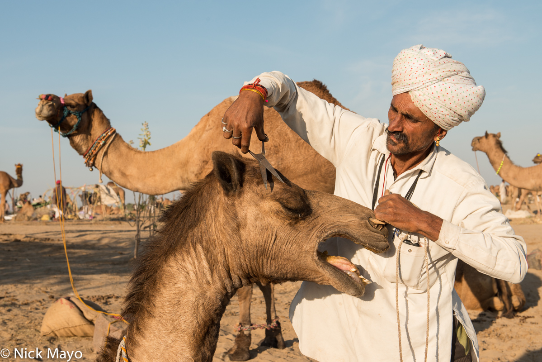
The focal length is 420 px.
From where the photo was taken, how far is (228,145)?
5.03 m

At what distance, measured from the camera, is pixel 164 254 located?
7.32 feet

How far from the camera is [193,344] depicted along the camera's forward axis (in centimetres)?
209

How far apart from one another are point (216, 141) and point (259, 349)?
2602mm

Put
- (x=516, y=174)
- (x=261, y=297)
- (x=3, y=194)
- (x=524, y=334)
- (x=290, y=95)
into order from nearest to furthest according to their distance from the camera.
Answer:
1. (x=290, y=95)
2. (x=524, y=334)
3. (x=261, y=297)
4. (x=516, y=174)
5. (x=3, y=194)

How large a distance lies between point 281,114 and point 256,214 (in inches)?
32.9

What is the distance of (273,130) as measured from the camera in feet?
16.5

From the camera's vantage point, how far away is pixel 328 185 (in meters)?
5.02

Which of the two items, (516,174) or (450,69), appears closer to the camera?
(450,69)

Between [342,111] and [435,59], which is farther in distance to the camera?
[342,111]

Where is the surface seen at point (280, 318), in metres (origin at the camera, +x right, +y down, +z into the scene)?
(0.15, 2.17, 6.59)

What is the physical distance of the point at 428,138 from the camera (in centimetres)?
237

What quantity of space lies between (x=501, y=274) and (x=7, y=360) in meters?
4.55

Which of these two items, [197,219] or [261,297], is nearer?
[197,219]

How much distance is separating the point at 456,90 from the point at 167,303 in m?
1.87

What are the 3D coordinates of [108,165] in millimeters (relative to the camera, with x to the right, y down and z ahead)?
(-2191, -204, 5637)

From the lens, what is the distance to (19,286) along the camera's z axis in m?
7.08

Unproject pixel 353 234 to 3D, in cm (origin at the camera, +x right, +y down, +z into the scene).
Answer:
(42, 27, 212)

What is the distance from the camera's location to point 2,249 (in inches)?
422

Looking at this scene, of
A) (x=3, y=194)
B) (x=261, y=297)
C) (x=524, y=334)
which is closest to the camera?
(x=524, y=334)

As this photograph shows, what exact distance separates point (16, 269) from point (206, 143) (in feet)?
19.6

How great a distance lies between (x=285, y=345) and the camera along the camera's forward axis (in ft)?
17.3

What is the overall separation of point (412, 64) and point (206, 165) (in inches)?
132
